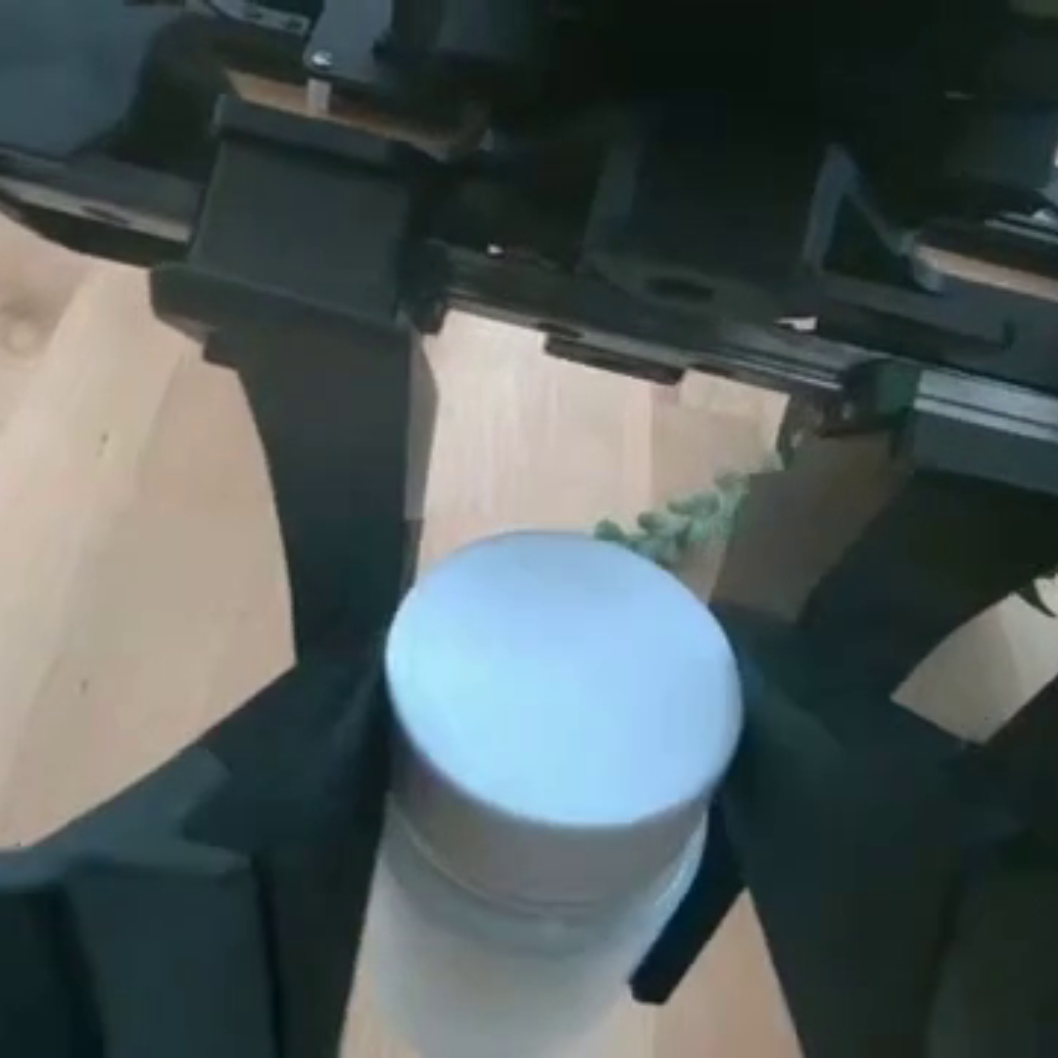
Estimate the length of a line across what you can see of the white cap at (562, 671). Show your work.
True size ≈ 4.0 cm
Edge pixels: (562, 533), (562, 906)
Size in the image = 906 - 533 = 373 px
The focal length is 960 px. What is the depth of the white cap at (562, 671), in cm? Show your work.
Depth = focal length * true size / size in the image = 960 * 4.0 / 373 = 10.3 cm
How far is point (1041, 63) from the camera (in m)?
0.08
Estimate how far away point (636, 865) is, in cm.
9.3
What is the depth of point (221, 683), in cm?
29.1
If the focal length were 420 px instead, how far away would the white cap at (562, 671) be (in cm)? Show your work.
Depth = focal length * true size / size in the image = 420 * 4.0 / 373 = 4.5 cm
